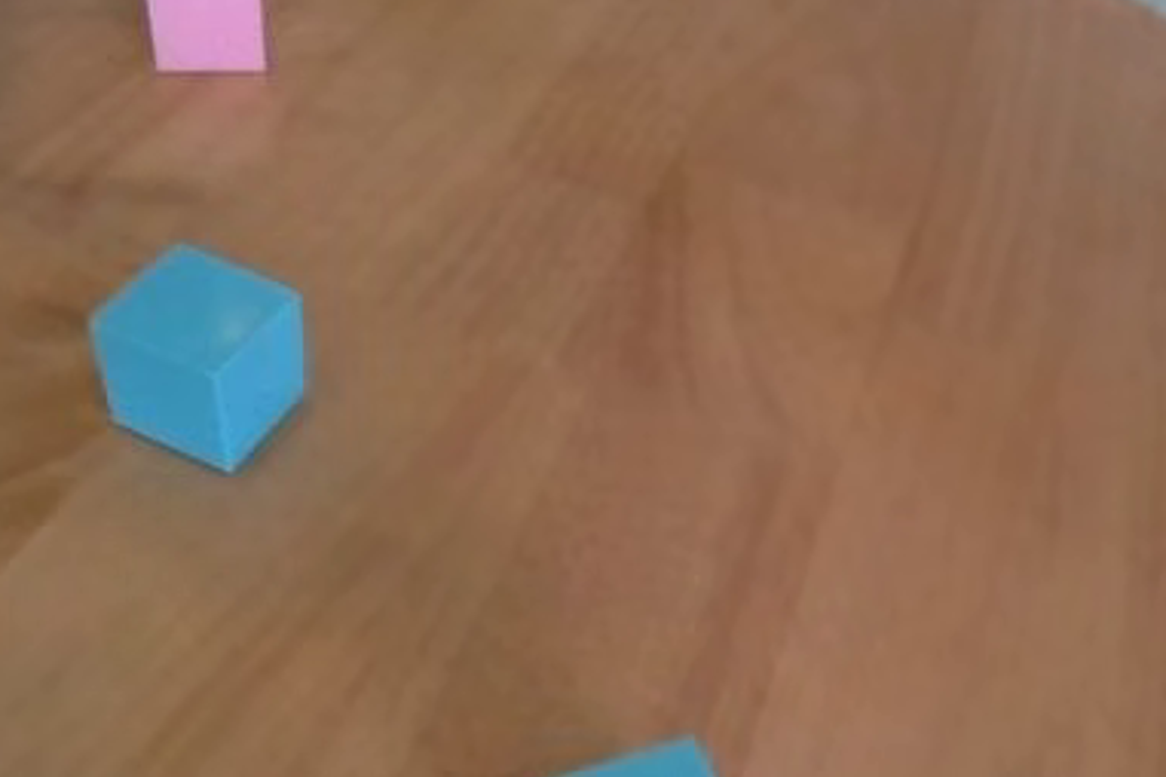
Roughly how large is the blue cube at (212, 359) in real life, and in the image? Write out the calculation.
Real size ≈ 4.5 cm
Edges: (98, 309), (299, 398)
Apparent size = √((299 − 98)² + (398 − 309)²) = 220 px
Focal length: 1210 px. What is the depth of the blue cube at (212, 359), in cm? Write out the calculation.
Depth = focal length × real size / apparent size = 1210 × 4.5 / 220 = 24.8 cm
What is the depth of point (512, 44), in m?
0.39
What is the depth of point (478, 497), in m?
0.27
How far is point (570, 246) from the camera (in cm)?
33.5
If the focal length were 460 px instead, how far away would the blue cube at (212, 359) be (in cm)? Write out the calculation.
Depth = focal length × real size / apparent size = 460 × 4.5 / 220 = 9.4 cm
